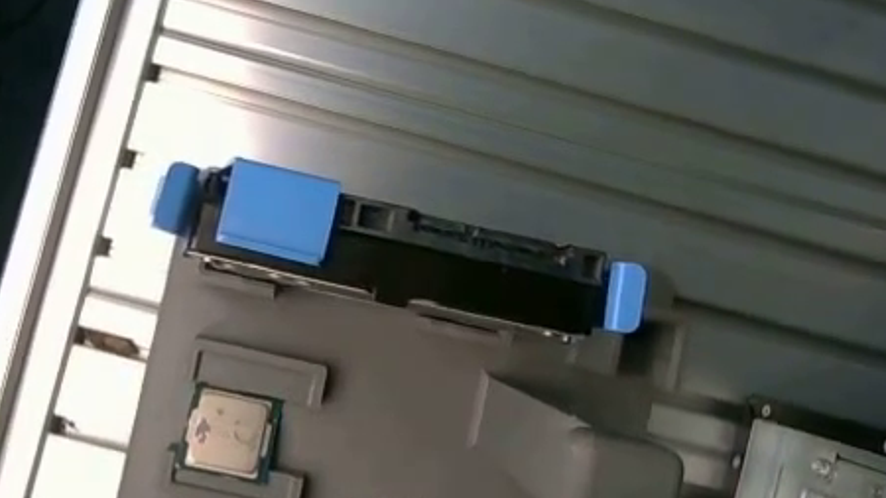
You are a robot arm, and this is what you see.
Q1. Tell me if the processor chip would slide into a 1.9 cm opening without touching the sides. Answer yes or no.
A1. No.

